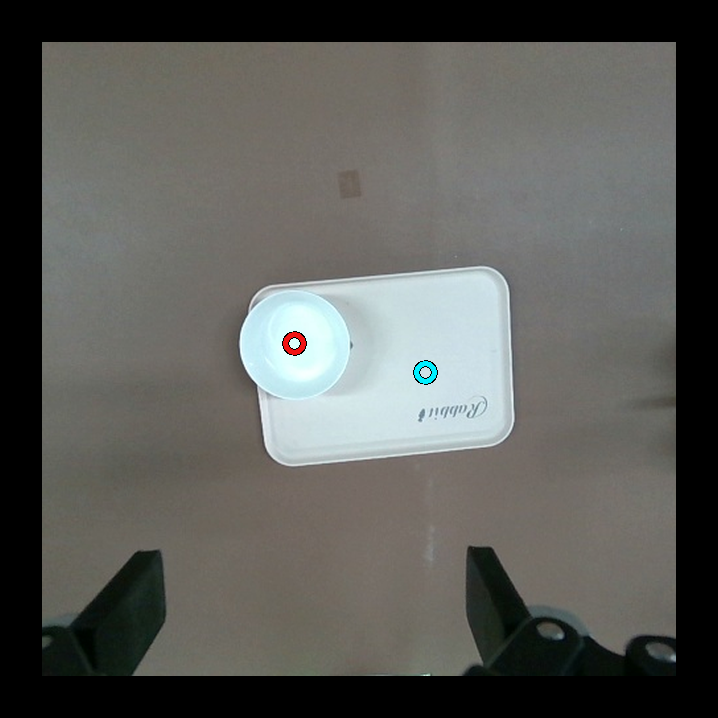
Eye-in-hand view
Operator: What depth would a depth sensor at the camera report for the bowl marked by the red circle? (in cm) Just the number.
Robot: 58.9
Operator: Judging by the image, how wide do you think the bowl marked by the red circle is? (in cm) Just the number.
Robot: 12.1
